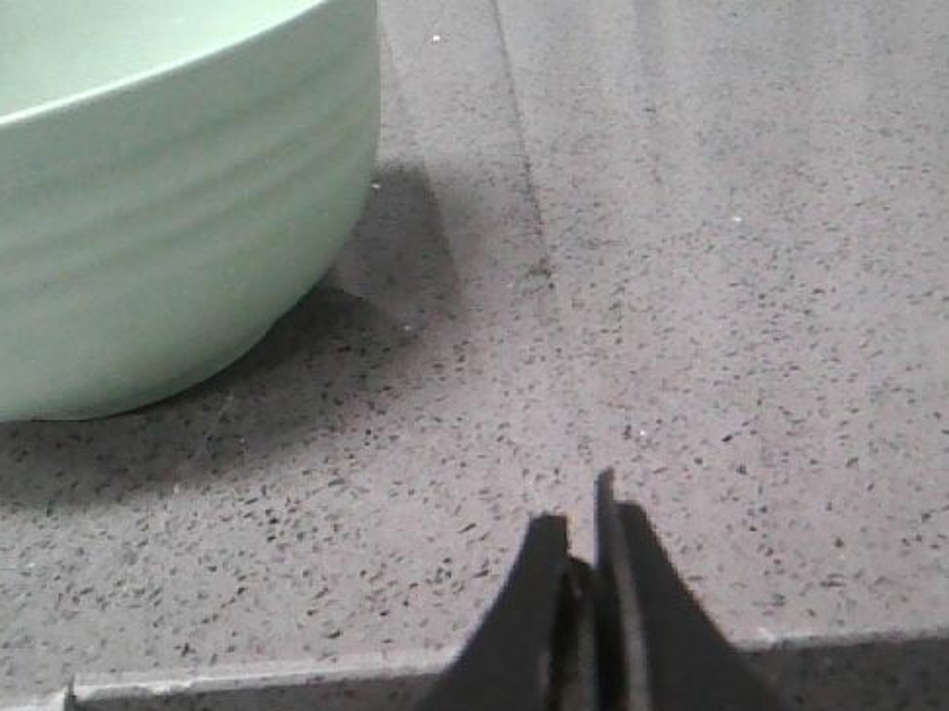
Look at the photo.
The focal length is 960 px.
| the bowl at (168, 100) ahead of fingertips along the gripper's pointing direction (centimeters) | 10.1 |
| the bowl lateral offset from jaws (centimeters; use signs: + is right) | -8.5 |
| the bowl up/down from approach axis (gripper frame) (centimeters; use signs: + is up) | 4.4 |
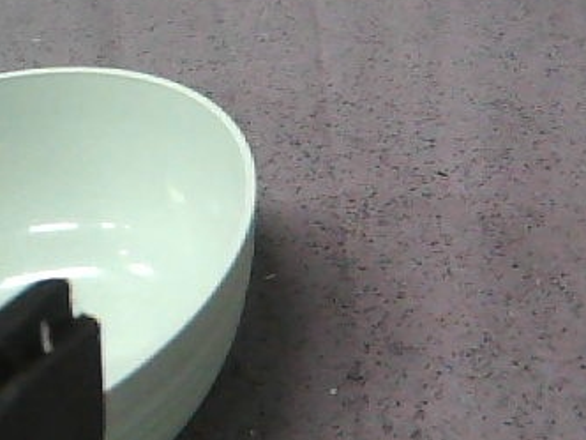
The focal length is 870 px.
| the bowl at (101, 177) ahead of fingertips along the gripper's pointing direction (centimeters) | 25.5 |
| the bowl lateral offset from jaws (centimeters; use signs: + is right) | -12.1 |
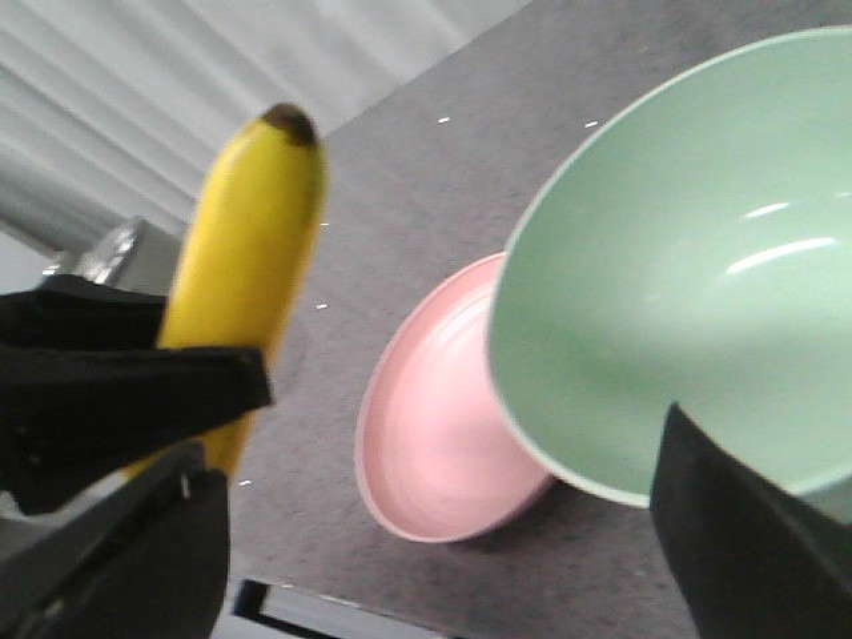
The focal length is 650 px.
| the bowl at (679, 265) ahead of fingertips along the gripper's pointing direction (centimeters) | 21.6 |
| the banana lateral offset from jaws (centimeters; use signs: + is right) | -5.2 |
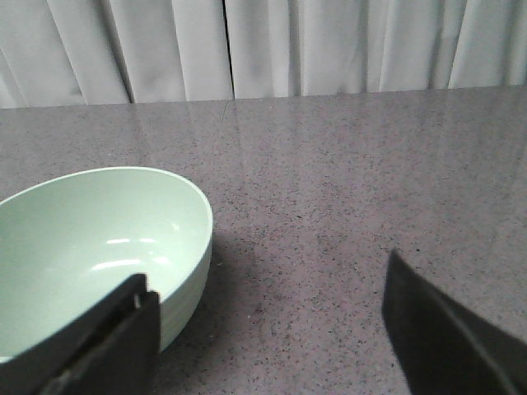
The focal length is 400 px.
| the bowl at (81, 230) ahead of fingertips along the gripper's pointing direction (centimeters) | 24.6 |
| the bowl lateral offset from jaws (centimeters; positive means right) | -17.4 |
